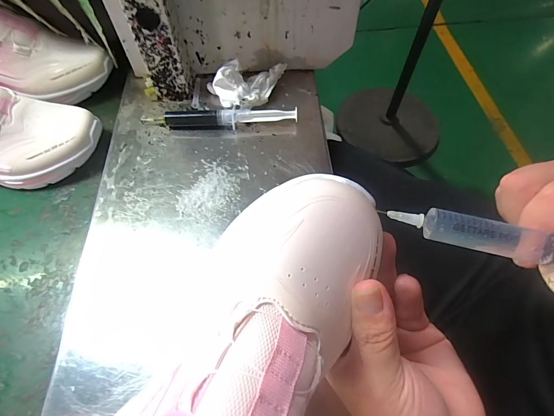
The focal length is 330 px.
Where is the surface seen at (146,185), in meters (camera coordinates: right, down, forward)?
(-0.131, -0.022, 0.327)

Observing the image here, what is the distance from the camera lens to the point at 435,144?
1219 mm

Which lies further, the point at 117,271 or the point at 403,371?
the point at 117,271

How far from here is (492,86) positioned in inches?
73.95

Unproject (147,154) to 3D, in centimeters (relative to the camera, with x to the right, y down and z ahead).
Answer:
(-13.8, -5.7, 34.8)

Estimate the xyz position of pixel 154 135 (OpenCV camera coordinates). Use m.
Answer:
(-0.135, -0.080, 0.362)

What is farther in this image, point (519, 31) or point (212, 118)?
point (519, 31)

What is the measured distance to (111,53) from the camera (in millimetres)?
377

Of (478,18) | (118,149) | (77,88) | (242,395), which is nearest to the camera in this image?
(242,395)

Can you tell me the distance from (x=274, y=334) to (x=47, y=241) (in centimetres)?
30.2

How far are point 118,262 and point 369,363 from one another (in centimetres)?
22.9

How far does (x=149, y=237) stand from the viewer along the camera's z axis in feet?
0.988

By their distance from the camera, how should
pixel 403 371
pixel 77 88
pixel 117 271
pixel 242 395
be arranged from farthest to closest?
pixel 77 88 > pixel 117 271 > pixel 403 371 > pixel 242 395

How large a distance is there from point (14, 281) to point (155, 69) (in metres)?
0.252

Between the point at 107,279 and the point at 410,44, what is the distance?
1.729m

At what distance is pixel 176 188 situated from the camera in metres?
0.325

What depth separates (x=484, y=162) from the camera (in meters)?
1.172

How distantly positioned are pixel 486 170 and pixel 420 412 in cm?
121.6

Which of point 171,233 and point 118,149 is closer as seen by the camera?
point 171,233

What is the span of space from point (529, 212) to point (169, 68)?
346mm

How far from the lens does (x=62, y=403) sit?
23.4 centimetres

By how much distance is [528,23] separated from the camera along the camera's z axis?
1634mm

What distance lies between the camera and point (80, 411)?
0.231 m
